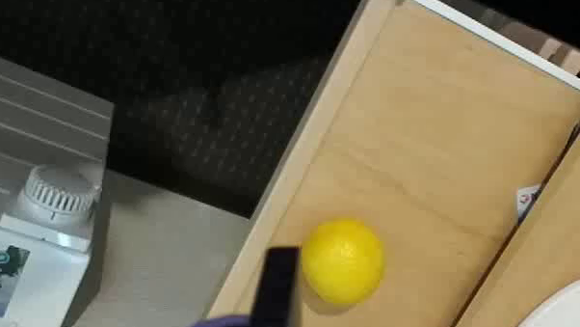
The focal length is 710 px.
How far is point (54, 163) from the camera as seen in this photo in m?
0.840

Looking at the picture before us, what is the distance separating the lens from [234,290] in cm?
62.4

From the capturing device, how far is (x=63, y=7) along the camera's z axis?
4.077 feet

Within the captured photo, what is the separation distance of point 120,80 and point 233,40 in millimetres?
212

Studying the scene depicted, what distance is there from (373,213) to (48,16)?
0.845 m

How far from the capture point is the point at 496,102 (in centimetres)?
58.5

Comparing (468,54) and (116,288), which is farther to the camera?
(116,288)

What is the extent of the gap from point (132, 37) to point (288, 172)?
77.4 centimetres

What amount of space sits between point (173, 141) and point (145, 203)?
8.00 inches

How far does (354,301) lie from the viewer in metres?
0.578

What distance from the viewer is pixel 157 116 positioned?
4.390 ft

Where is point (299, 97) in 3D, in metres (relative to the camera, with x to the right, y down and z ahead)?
(0.019, -0.123, 1.347)

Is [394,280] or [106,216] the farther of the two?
[106,216]

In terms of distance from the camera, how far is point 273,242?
61.2cm

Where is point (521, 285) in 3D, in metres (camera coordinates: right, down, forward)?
(0.208, 0.109, 0.615)

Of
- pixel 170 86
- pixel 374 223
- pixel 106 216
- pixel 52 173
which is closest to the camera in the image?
pixel 374 223

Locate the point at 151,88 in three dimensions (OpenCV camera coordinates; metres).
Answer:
(-0.246, -0.134, 1.317)

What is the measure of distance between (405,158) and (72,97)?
0.630 meters

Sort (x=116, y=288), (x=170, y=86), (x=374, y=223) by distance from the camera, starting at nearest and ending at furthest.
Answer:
(x=374, y=223)
(x=116, y=288)
(x=170, y=86)

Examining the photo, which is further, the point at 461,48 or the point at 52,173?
the point at 52,173

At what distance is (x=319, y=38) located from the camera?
51.62 inches

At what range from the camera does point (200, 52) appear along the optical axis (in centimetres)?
130.3
